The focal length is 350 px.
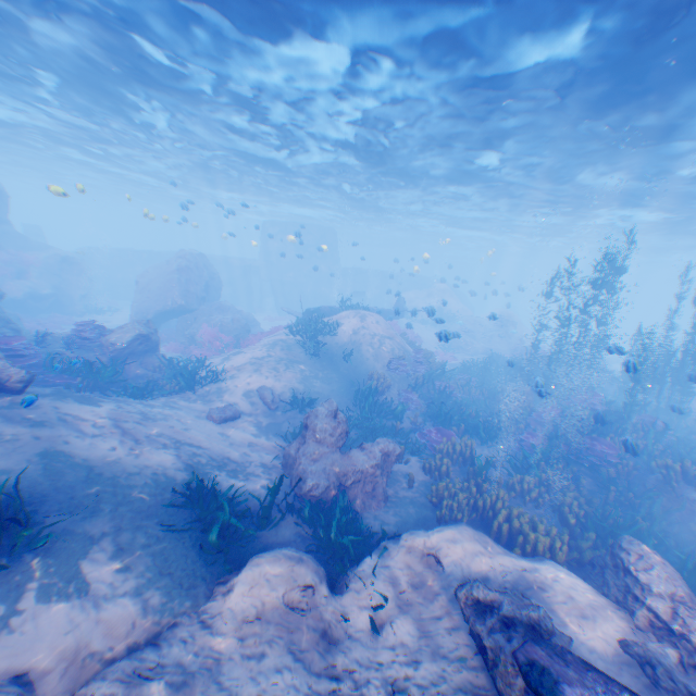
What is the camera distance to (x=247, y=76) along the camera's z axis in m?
13.5

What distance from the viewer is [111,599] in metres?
5.00

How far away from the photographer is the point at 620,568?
21.4ft

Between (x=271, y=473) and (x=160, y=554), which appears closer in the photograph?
(x=160, y=554)

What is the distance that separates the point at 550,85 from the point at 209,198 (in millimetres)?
40931

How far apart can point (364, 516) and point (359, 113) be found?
16.1 meters

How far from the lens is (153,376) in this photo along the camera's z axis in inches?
580

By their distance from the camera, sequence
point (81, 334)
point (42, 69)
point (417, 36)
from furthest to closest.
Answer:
1. point (42, 69)
2. point (81, 334)
3. point (417, 36)

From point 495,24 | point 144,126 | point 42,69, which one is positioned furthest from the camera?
point 144,126

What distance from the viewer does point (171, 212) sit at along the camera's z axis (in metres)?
64.5

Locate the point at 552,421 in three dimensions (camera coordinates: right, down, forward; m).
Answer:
(8.17, 2.93, 13.87)

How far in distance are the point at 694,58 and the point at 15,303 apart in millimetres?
33918

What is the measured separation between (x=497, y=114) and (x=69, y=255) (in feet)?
102

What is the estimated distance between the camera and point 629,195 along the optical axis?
22109mm

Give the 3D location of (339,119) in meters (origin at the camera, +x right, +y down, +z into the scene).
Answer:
(-0.38, -10.69, 16.25)

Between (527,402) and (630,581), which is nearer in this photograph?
(630,581)

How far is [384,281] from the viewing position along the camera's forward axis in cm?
4484

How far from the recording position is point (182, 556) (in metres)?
5.98

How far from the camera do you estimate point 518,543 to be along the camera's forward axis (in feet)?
25.8

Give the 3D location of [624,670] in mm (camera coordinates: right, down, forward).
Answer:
(4154, 4839, 5223)

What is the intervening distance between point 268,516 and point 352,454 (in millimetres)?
2742

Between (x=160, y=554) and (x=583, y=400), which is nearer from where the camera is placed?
(x=160, y=554)

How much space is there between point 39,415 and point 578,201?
103 ft
